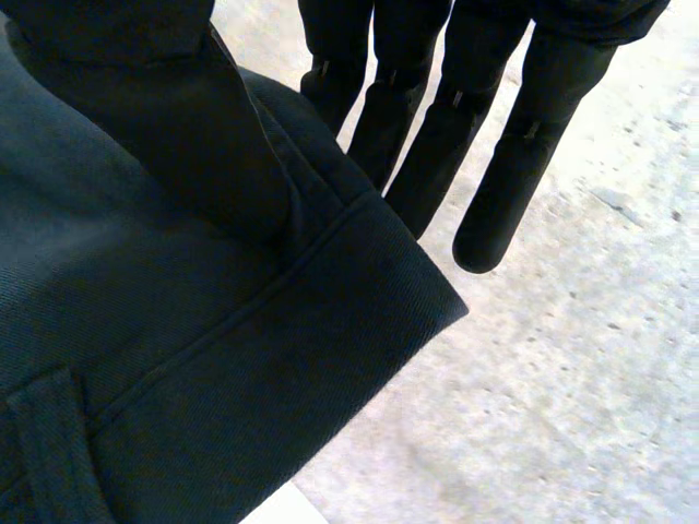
### Camera distance of the point at (656, 406)? In mm, please.
502

### What's the z-distance of the point at (358, 435) from the camera? In mm, please.
589

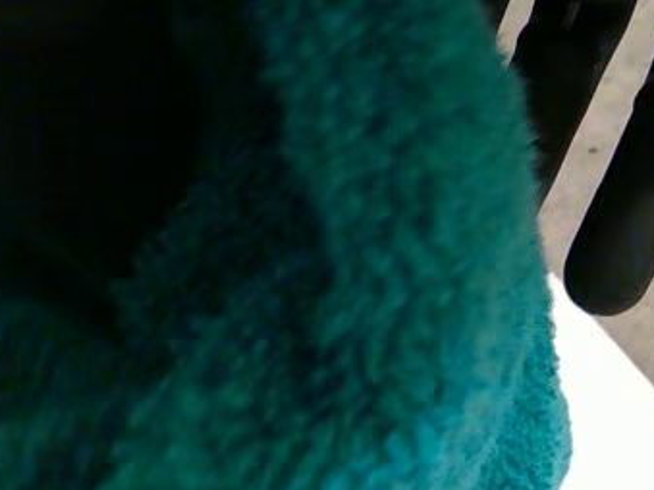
### Camera distance of the point at (556, 97)? In mm, please.
131

### What's the z-distance of the point at (626, 217) from the camera? In mm, please.
120

